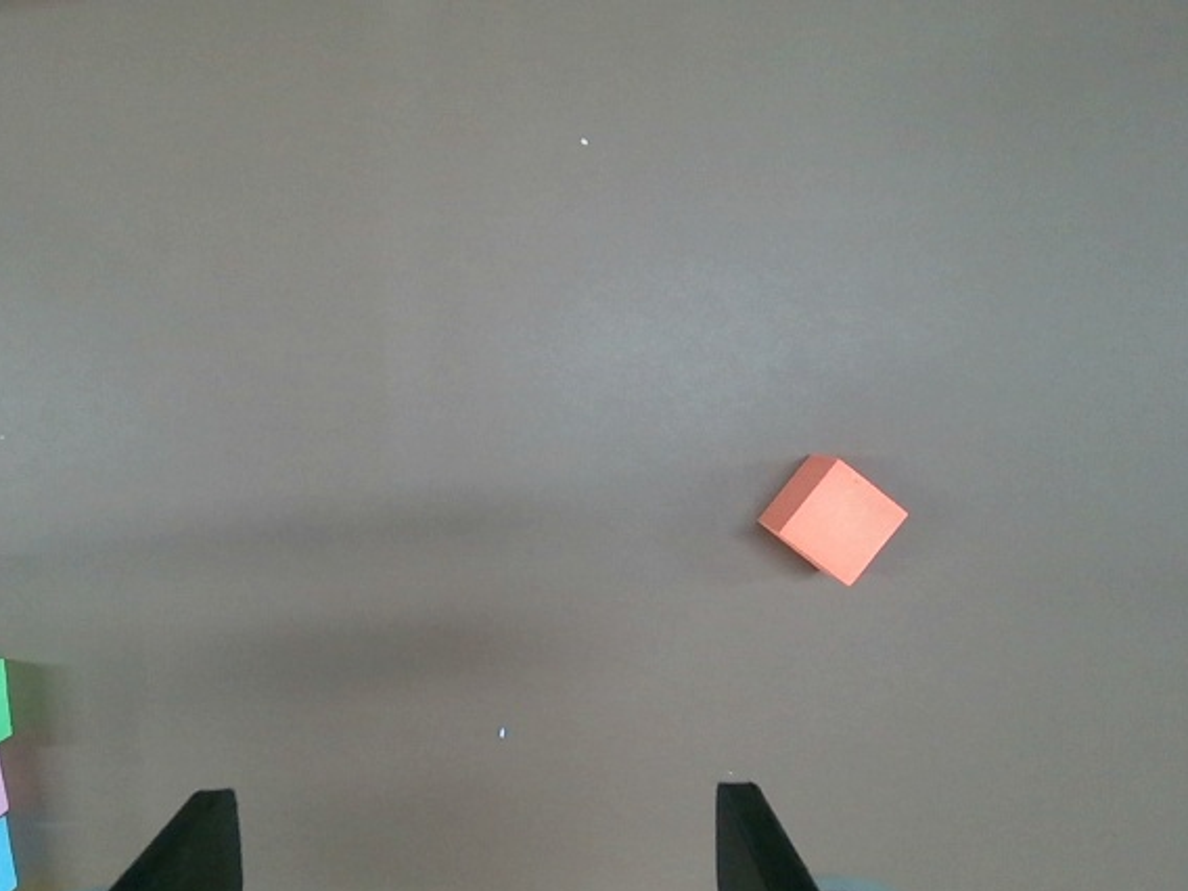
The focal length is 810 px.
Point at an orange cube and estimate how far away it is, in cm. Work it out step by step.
Location: (827, 513)
Opposite edges: (789, 482), (878, 553)
Span in pixels = √((878 - 789)² + (553 - 482)²) = 114 px
Real span ≈ 7.5 cm
Distance from the camera = focal length · real span / span in pixels = 810 · 7.5 / 114 = 53.3 cm
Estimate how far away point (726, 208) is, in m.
0.563
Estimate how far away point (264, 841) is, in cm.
62.2
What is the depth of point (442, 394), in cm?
58.2
